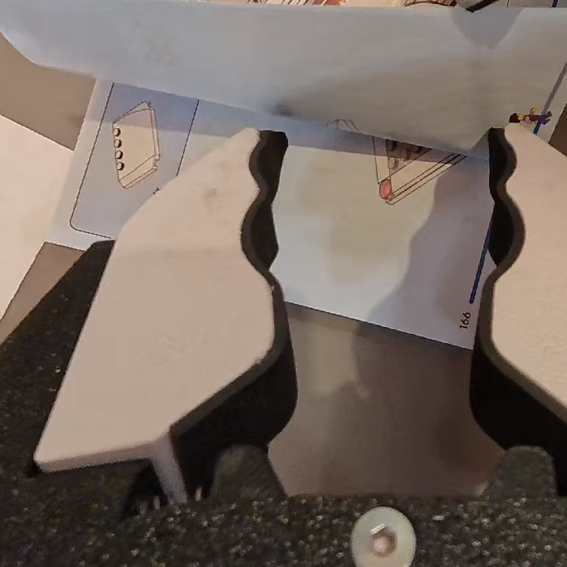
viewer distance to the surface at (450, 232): 6in
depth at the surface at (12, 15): 4in
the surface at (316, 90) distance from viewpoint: 5in
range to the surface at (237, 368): 3in
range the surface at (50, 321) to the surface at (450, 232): 4in
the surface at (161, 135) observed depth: 6in
